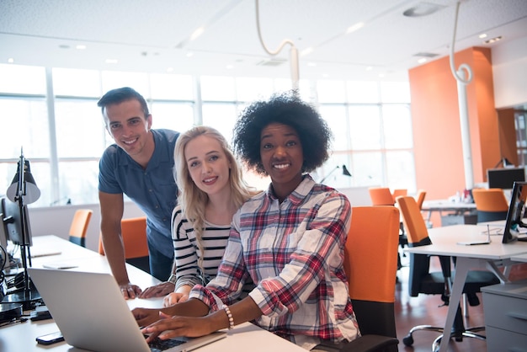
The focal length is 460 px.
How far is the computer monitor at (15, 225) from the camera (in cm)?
272.3
